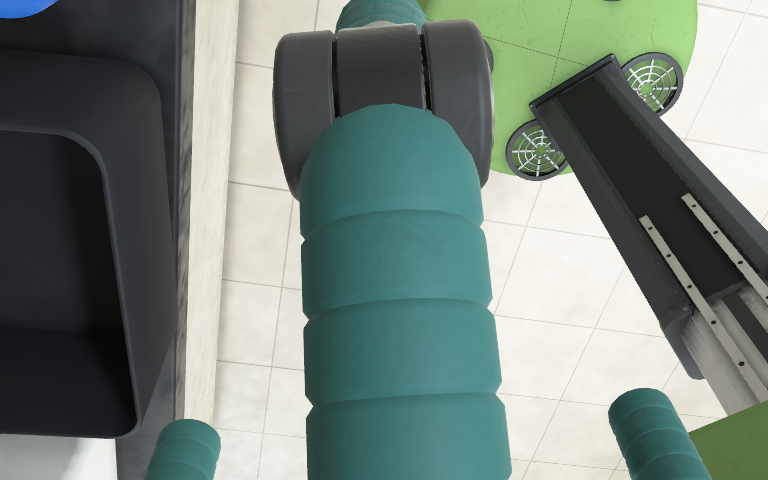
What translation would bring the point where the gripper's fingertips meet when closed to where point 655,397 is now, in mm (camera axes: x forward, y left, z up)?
(7, -53, -17)

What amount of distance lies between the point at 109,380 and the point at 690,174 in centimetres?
73.9

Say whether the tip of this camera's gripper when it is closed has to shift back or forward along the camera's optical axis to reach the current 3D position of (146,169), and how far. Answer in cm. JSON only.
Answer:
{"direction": "forward", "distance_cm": 39.0}

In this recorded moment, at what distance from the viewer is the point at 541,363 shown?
1953 mm

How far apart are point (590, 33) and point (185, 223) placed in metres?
0.84

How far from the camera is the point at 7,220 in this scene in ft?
2.00

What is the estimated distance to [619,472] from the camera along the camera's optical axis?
225.0cm

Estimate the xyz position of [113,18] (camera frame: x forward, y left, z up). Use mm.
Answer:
(515, 213, 175)

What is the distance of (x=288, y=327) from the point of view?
185.0 cm

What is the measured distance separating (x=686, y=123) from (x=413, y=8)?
1626 millimetres

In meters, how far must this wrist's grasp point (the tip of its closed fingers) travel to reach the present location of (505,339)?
1.82

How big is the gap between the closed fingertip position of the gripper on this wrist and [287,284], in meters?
1.66

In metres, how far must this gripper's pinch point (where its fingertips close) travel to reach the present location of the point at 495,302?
1.72

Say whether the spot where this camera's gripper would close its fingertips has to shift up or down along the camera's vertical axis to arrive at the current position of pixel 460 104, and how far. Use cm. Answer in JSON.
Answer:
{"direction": "up", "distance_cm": 2.6}

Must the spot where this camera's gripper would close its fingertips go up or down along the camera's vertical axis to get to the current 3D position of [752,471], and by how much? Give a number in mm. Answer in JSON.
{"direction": "down", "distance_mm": 116}

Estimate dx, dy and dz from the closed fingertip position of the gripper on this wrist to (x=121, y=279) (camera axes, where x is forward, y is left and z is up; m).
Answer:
(0.351, 0.198, -0.013)

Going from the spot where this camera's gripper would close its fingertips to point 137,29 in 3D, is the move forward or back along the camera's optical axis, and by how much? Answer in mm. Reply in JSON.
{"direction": "forward", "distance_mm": 388}

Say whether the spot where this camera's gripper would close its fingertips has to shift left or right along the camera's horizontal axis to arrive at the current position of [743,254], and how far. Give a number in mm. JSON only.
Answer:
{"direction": "right", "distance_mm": 391}

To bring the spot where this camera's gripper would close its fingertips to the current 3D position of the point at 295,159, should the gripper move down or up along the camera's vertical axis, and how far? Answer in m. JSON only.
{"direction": "up", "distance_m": 0.022}

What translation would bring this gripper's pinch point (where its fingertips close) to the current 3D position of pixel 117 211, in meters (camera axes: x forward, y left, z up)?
(0.328, 0.192, 0.036)
